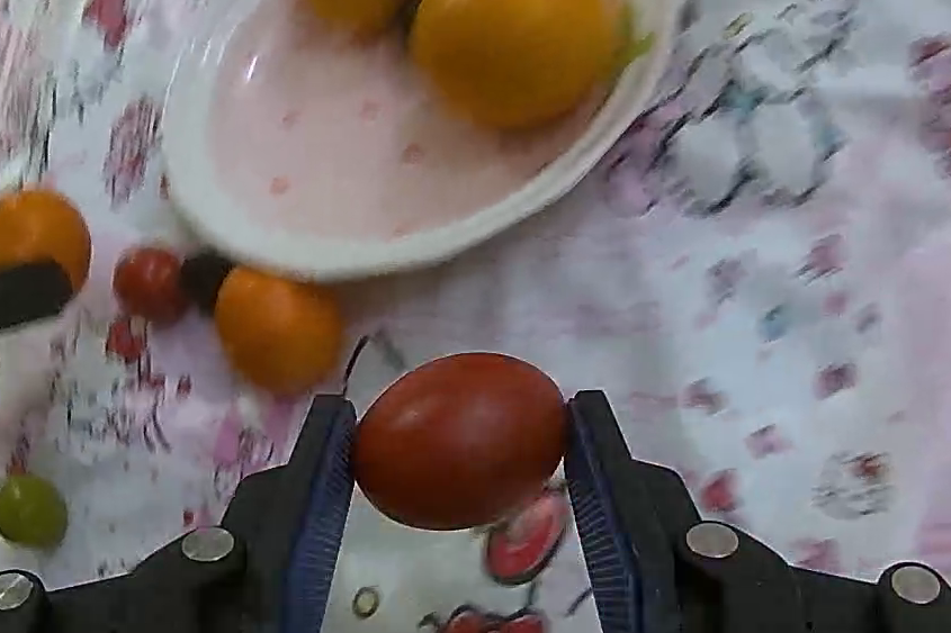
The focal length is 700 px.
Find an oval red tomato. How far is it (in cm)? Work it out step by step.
Pixel: (464, 441)
Endpoints: (368, 499), (555, 383)
Size in the image = √((555 - 368)² + (499 - 383)²) = 220 px
Real size ≈ 3.7 cm
Depth = focal length · real size / size in the image = 700 · 3.7 / 220 = 11.8 cm
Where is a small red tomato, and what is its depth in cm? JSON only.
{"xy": [151, 283], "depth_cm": 23.3}
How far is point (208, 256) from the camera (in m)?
0.235
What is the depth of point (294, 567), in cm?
7.4
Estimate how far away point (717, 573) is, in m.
0.068
